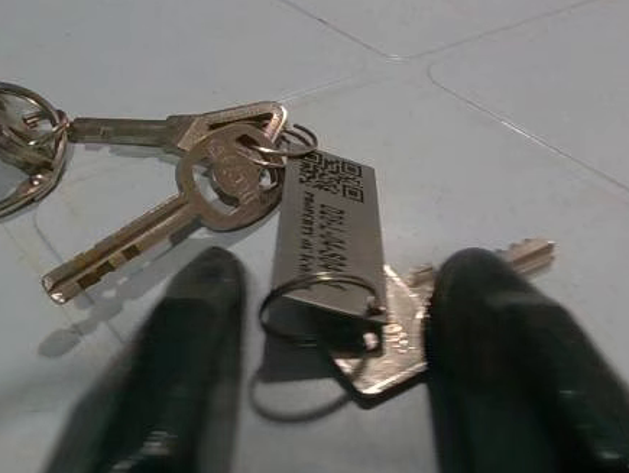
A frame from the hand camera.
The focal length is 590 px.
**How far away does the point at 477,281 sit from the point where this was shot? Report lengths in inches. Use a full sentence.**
In camera coordinates, the point at 477,281 has a depth of 3.7 in.

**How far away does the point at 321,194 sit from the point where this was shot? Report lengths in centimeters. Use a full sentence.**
The point at 321,194 appears at a camera distance of 11.9 cm.

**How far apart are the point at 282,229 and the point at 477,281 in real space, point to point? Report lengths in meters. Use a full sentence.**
A straight line from the point at 282,229 to the point at 477,281 would be 0.035 m long.

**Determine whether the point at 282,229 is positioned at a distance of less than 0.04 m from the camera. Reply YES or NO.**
NO.

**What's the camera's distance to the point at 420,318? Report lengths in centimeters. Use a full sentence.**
The z-distance from the camera to the point at 420,318 is 10.3 cm.

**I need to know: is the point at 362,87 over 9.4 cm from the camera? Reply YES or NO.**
YES.

